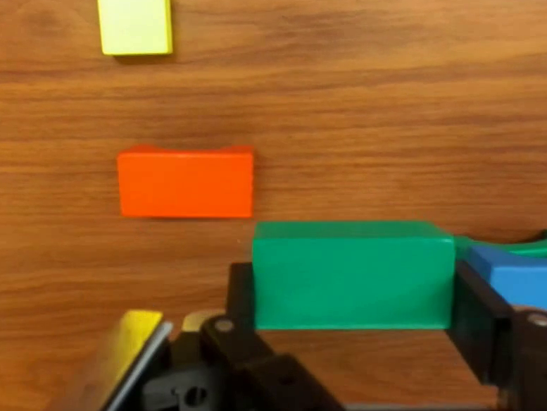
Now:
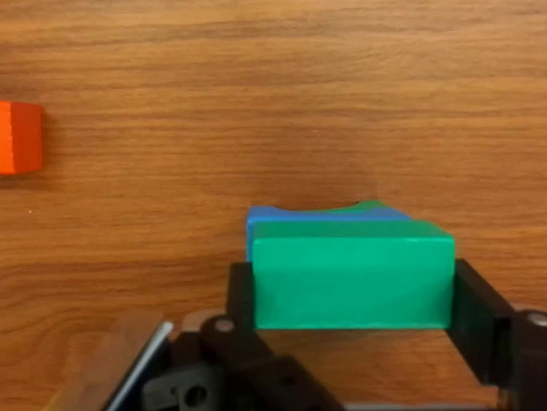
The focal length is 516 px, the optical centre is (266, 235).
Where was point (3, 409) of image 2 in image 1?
hidden
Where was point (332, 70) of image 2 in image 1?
[535, 110]
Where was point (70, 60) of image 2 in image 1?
[285, 104]
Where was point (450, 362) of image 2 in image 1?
out of view
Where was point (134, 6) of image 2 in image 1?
[350, 52]
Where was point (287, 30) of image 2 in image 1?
[495, 73]
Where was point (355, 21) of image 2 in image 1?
out of view
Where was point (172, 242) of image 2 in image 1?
hidden
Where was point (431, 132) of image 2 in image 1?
out of view
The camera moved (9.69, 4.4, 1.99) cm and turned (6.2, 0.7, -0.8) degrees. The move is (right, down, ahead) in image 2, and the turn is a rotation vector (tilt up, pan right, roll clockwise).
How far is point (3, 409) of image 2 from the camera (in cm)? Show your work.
Match in image 1: hidden, so can't triangulate
Estimated depth: about 27.4 cm
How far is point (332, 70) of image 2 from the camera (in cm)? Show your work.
Match in image 1: (535, 110)
Lens distortion: small
Corrected for the turn = (535, 110) rotated by (-6.2, -0.7, 0.8) degrees = (523, 172)
Disparity in x = 523 - 332 = 191 px
Pixels from centre = 523 - 266 = 257 px
Depth = (focal length * move right - pixels from centre * move ahead) / disparity = (516 * 9.69 - 257 * 1.99) / 191 = (5000.04 - 511.43) / 191 = 4488.61 / 191 = 23.5 cm
